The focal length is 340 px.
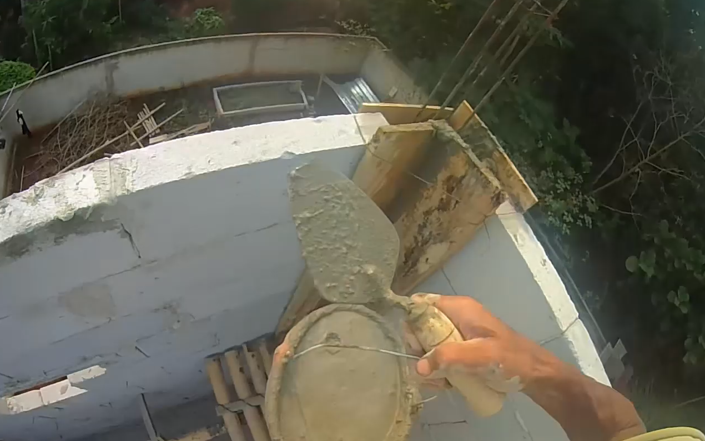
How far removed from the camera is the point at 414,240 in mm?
720

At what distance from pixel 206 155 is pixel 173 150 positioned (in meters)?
0.05

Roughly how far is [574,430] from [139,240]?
0.63m

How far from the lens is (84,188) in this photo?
33.8 centimetres

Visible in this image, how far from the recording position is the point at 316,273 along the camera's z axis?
27.1 cm

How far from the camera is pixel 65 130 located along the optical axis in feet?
17.94

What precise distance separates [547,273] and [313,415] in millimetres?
445

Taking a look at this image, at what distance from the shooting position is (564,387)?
0.24m

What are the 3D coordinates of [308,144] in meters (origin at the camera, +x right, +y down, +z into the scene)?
(-0.065, -0.113, 0.501)

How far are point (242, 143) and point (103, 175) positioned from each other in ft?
0.66

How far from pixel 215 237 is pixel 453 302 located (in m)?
0.45

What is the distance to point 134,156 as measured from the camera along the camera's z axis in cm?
38.5

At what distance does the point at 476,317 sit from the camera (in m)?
0.25

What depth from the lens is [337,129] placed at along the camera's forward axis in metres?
0.54

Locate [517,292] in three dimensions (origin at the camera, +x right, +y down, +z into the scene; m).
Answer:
(0.292, 0.123, 0.546)

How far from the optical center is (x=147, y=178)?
1.243 ft

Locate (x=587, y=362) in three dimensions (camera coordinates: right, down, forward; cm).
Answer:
(41.0, 23.8, 45.4)

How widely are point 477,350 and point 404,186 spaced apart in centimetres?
47.2
